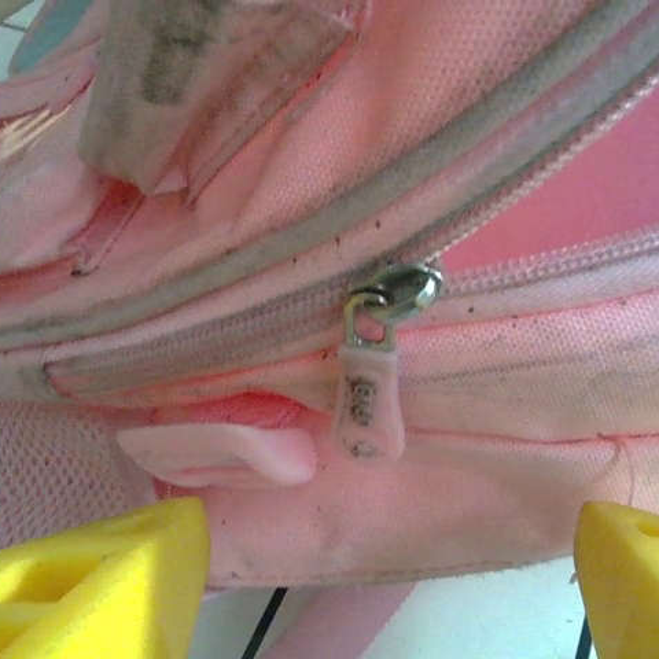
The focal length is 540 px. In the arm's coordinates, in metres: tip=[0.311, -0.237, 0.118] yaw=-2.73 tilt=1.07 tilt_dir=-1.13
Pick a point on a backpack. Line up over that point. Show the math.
Backpack: at (393, 246)
Going straight down, the gripper lands at: (395, 556)
Error right in the picture: about 0.001 m
Error up in the picture: about 0.033 m
Picture right, in the arm's axes = (cos(yaw), sin(yaw)) = (cos(-2.73), sin(-2.73)) = (-0.916, -0.400)
Picture up, in the arm's axes = (-sin(yaw), cos(yaw)) = (0.400, -0.916)
Move = error right * picture right + error up * picture up = 0.001 * (-0.916, -0.400) + 0.033 * (0.400, -0.916) = (0.012, -0.031) m
New position = tip + move = (0.311, -0.237) + (0.012, -0.031) = (0.323, -0.268) m
Distance to move = sqrt(0.012^2 + (-0.031)^2) = 0.033 m
Lined up to begin with (within 0.02 m)? 0.033 >= 0.02, so no
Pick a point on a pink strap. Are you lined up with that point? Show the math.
Pink strap: at (341, 621)
Going straight down, the gripper lands at: (395, 556)
Error right in the picture: about -0.022 m
Error up in the picture: about -0.001 m
Picture right, in the arm's axes = (cos(yaw), sin(yaw)) = (cos(-2.73), sin(-2.73)) = (-0.916, -0.400)
Picture up, in the arm's axes = (-sin(yaw), cos(yaw)) = (0.400, -0.916)
Move = error right * picture right + error up * picture up = -0.022 * (-0.916, -0.400) + (-0.001) * (0.400, -0.916) = (0.020, 0.010) m
New position = tip + move = (0.311, -0.237) + (0.020, 0.010) = (0.331, -0.227) m
Distance to move = sqrt(0.020^2 + 0.010^2) = 0.022 m
Lined up (within 0.02 m)? 0.022 >= 0.02, so no
